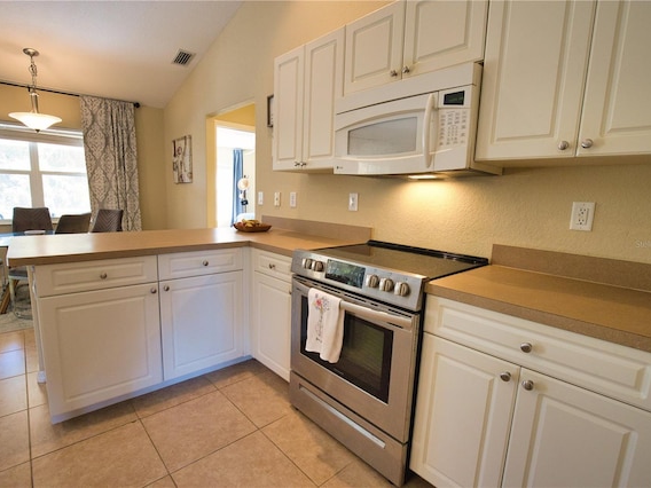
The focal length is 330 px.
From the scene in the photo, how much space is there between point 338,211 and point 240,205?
6334mm

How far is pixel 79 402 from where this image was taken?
5.51ft

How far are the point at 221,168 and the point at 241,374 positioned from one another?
6.63 meters

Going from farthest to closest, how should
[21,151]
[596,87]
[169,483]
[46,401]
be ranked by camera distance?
[21,151] > [46,401] > [169,483] > [596,87]

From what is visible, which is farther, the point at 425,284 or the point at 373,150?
the point at 373,150

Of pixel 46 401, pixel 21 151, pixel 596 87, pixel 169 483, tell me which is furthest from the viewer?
pixel 21 151

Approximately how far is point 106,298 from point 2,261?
3124mm

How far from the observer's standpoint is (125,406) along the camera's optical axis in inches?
73.8

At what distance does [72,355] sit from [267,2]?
3.03 m

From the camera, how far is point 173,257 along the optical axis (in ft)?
6.22

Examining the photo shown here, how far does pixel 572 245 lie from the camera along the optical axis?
146 cm

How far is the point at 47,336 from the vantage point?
155 centimetres

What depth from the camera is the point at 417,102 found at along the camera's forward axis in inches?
58.7

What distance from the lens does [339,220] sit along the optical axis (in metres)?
2.39

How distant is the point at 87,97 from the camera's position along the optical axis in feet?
13.8

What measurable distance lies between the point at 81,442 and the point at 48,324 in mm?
606

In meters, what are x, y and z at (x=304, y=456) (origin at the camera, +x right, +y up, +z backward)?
(-0.10, -1.02, -1.59)

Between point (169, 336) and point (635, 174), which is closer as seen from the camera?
point (635, 174)

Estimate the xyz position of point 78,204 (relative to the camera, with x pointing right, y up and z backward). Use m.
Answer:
(-3.47, 0.55, -4.50)

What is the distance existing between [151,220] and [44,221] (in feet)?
4.71

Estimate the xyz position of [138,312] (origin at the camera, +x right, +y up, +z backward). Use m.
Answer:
(-1.04, -0.38, -1.80)

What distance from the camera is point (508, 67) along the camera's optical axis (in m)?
1.31

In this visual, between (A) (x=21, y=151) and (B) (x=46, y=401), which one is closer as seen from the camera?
(B) (x=46, y=401)
